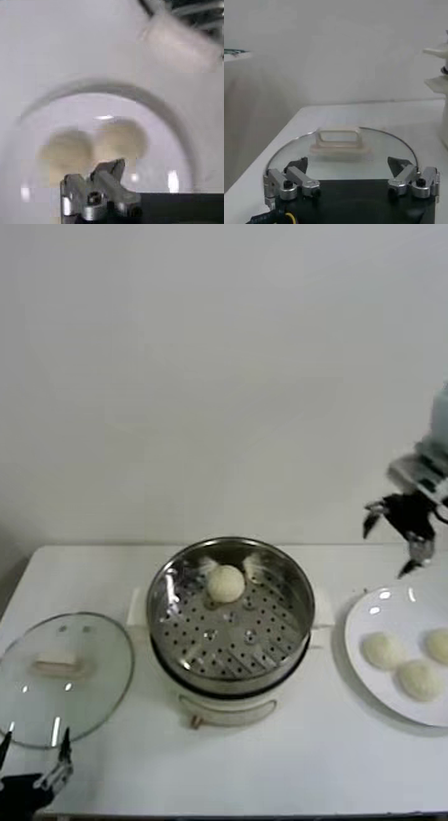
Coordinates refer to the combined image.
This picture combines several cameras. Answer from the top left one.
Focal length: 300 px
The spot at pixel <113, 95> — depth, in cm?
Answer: From the lens, the spot at pixel <113, 95> is about 47.7 centimetres away.
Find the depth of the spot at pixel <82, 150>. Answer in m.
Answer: The spot at pixel <82, 150> has a depth from the camera of 0.488 metres.
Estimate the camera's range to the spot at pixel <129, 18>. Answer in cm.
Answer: Measured from the camera, the spot at pixel <129, 18> is 47.8 centimetres away.
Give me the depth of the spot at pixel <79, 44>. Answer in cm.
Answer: In this image, the depth of the spot at pixel <79, 44> is roughly 48.6 centimetres.
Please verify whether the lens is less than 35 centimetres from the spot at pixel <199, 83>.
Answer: no
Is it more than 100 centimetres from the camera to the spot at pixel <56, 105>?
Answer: no
